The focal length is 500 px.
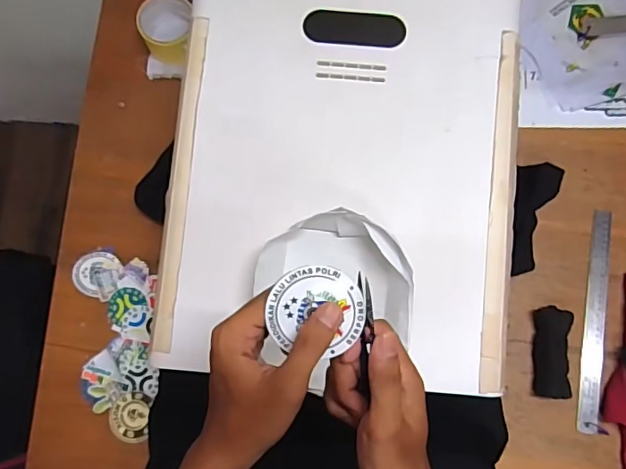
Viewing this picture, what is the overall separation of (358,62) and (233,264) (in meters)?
0.285

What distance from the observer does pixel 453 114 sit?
59.9 cm

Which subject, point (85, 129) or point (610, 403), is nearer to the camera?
point (610, 403)

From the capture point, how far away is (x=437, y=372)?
21.59 inches

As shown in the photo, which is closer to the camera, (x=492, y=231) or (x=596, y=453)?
(x=492, y=231)

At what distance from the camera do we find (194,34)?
64.4 centimetres

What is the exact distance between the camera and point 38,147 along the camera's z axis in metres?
1.745

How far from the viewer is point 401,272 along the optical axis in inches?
20.02

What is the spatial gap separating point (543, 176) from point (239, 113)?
1.447 feet

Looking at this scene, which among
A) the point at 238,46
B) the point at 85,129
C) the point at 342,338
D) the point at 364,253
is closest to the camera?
the point at 342,338

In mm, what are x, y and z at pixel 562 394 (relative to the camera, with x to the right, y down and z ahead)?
(346, 222, 660)

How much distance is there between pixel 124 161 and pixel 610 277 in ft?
2.463

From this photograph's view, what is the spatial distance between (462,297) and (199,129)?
364mm

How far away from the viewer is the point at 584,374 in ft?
2.246

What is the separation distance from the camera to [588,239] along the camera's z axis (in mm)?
728

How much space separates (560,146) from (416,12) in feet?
1.024

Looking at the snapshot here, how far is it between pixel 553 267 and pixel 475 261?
0.235 meters

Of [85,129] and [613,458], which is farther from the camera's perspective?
[85,129]

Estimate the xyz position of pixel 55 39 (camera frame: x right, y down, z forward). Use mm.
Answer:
(-844, -631, 1750)

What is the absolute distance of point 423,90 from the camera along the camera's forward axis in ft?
2.001

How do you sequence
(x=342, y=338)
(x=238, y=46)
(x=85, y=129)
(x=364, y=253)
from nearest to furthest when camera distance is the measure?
(x=342, y=338) → (x=364, y=253) → (x=238, y=46) → (x=85, y=129)

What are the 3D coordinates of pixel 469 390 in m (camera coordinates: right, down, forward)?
(0.174, 0.175, 0.535)

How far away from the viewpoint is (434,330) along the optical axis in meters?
0.559
